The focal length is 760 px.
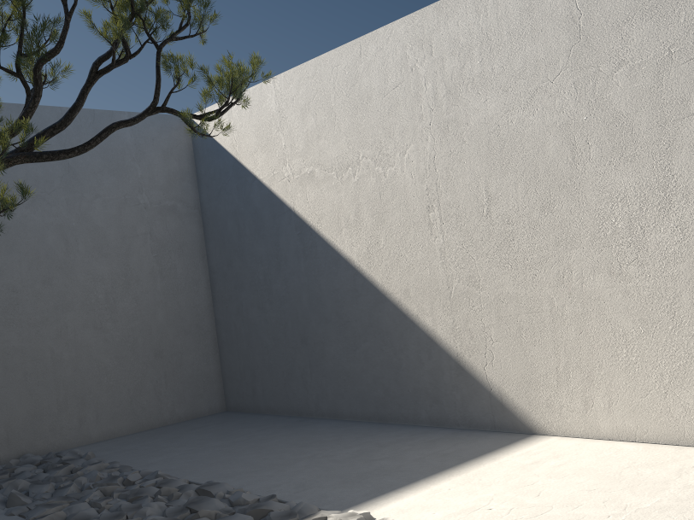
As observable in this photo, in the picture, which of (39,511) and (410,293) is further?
(410,293)

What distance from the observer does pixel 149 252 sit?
6604 millimetres

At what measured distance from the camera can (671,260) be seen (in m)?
3.95

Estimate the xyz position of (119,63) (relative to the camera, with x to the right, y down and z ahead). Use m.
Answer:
(-0.73, -0.63, 2.46)

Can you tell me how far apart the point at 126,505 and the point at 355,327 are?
2.31m

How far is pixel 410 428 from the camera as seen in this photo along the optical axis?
520cm

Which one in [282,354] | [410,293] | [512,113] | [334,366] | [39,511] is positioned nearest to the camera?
[39,511]

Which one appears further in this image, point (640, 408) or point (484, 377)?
point (484, 377)

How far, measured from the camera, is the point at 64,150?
2422 millimetres

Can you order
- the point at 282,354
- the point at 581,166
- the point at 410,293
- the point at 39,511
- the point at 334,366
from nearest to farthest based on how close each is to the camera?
1. the point at 39,511
2. the point at 581,166
3. the point at 410,293
4. the point at 334,366
5. the point at 282,354

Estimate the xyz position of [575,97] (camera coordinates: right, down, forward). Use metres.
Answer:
(1.26, -0.89, 4.29)

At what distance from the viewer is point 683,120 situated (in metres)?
3.88

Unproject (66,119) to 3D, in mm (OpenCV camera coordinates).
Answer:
(-896, -449, 2437)

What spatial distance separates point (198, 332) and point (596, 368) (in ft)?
12.4

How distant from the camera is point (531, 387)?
4590 mm

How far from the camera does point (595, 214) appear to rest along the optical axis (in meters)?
4.24

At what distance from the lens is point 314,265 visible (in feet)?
19.5

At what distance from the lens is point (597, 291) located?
4249 millimetres

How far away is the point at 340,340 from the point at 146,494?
2107 mm

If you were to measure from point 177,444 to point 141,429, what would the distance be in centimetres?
92

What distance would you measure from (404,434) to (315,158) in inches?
86.7

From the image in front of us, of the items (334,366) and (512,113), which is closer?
(512,113)

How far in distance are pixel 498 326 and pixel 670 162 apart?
54.9 inches
